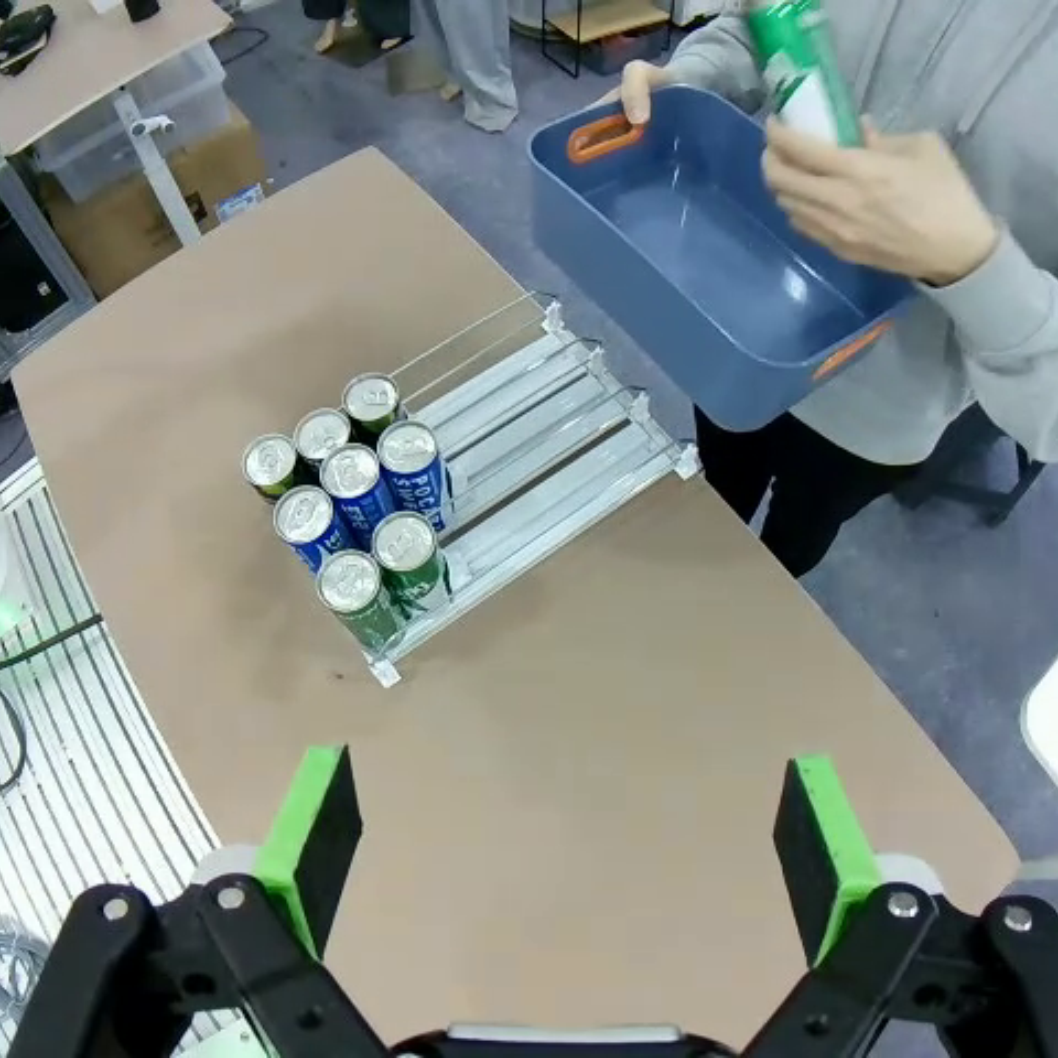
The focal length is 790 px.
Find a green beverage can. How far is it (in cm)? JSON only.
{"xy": [411, 560], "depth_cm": 62.0}
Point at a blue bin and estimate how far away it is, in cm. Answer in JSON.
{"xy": [660, 219], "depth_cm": 66.9}
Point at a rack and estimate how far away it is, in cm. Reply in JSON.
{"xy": [547, 446], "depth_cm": 81.1}
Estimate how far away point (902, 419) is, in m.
0.749
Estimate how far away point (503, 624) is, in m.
0.746
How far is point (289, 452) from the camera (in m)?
0.672
